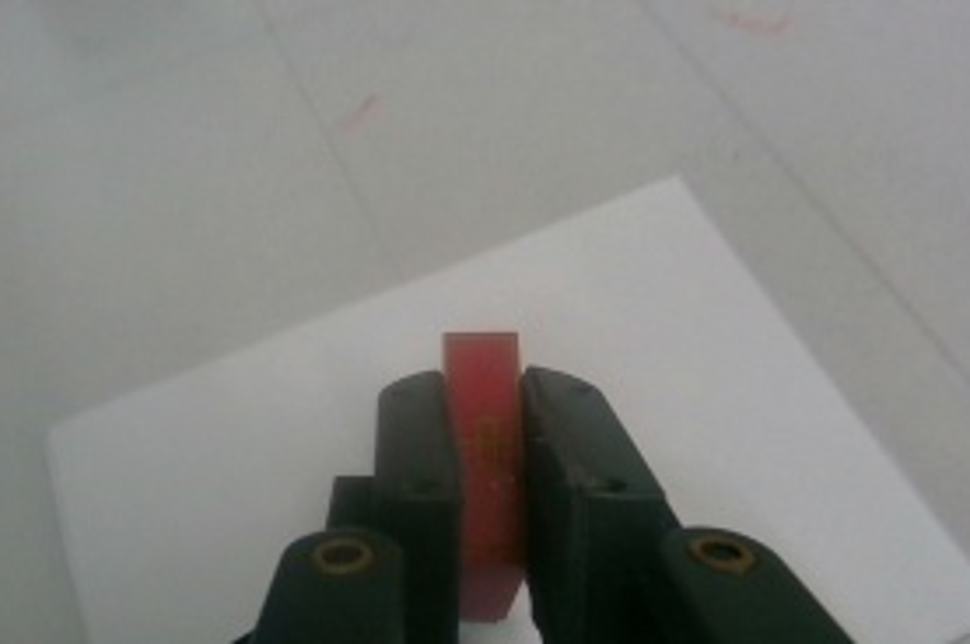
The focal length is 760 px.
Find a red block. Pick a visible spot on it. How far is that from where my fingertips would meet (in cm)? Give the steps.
Where the fingertips would meet: pixel (475, 435), depth ≈ 11.2 cm
Red block: pixel (481, 355), depth ≈ 10.7 cm
Forward = object depth - fingertip depth = 10.7 - 11.2 = -0.5 cm
Right of the fingertips ≈ 0.0 cm
Down from the fingertips ≈ -1.2 cm
Total distance = √(forward² + right² + down²) = √((-0.5)² + 0.0² + (-1.2)²) = 1.3 cm
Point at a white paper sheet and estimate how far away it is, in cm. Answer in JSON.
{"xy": [197, 467], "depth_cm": 15.2}
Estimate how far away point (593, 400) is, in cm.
9.6
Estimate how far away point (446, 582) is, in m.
0.078
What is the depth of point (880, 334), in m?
0.153
